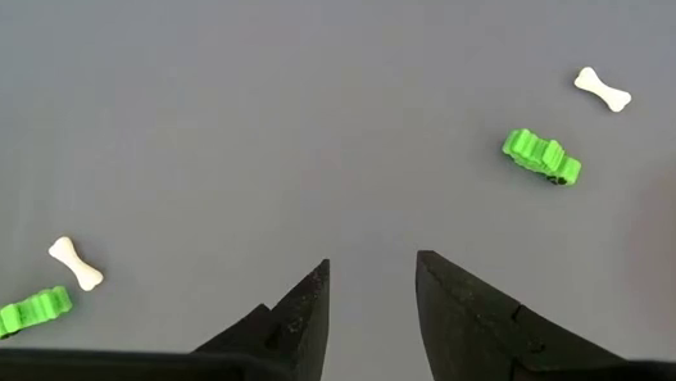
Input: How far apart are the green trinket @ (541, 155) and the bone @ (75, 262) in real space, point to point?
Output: 7.9 inches
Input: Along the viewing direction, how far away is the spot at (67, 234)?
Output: 6.8 inches
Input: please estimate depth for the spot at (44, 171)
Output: 6.9 inches
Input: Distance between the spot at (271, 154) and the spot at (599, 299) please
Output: 6.3 inches
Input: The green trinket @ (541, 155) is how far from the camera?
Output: 6.9 inches
